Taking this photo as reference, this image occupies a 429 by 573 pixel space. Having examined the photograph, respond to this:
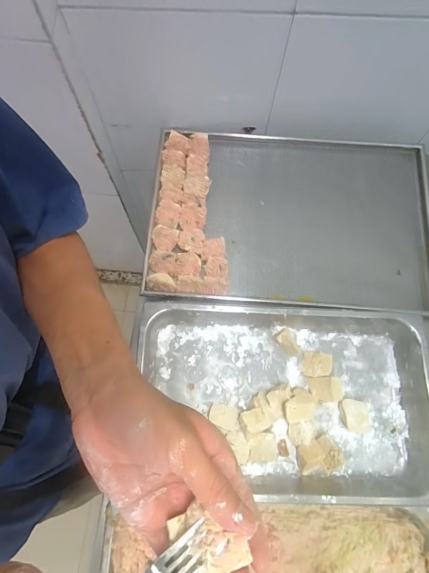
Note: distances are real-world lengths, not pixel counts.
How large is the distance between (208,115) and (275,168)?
0.790 ft

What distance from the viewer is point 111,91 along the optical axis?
74.4 cm

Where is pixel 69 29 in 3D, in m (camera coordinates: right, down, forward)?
(-0.269, -0.470, 0.609)

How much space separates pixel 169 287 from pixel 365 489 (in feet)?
1.69

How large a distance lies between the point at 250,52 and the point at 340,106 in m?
0.29

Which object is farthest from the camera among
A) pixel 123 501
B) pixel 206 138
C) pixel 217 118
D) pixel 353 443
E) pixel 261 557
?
pixel 217 118

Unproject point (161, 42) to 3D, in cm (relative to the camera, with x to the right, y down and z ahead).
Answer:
(-10.7, -47.9, 65.5)

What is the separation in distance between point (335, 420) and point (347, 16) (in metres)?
0.71

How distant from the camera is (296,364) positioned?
0.60 m

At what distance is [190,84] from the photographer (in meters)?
0.77

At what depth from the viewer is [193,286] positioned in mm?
613

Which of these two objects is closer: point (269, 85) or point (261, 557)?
point (261, 557)

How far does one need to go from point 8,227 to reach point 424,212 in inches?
31.75

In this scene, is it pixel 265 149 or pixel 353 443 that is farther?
pixel 265 149

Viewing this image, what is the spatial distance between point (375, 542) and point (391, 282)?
0.48 m

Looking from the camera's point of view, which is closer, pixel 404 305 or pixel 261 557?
pixel 261 557

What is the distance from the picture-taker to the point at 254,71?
727mm

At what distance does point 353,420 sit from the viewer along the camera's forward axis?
1.849 ft

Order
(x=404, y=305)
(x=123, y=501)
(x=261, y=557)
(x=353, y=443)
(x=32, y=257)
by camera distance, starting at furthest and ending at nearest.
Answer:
(x=404, y=305) > (x=353, y=443) > (x=261, y=557) > (x=32, y=257) > (x=123, y=501)

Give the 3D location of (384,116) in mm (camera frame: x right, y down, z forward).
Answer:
(440, -435, 849)

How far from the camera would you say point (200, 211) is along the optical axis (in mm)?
674

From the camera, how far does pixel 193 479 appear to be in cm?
17.6

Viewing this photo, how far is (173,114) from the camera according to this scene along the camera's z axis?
842mm
